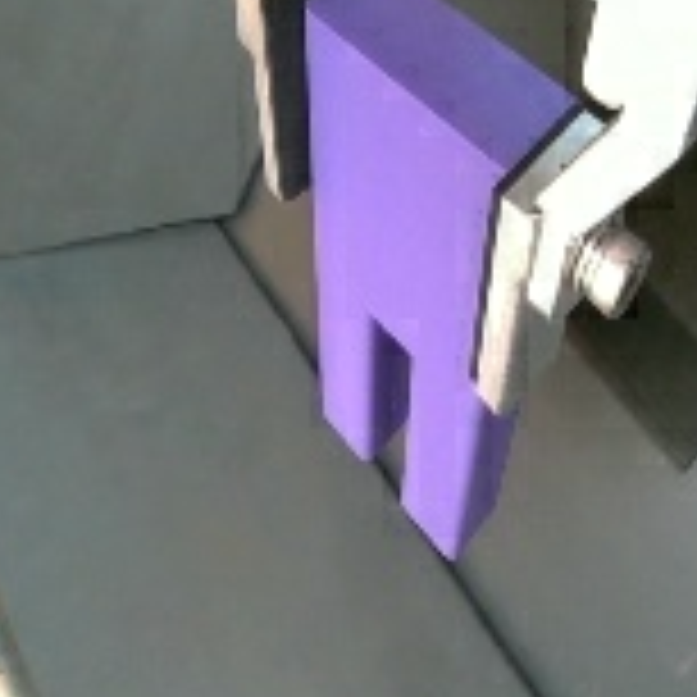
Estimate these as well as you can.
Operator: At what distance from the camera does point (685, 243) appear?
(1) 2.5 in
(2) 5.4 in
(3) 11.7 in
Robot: (3)
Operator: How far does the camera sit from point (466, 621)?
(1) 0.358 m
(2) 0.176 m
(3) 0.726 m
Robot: (1)
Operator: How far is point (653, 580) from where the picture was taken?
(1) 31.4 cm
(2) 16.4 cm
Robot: (1)
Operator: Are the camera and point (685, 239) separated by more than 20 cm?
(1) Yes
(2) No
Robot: (1)
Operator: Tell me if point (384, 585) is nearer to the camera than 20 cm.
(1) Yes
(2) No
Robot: (2)
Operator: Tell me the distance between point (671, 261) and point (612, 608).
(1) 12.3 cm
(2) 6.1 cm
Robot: (1)
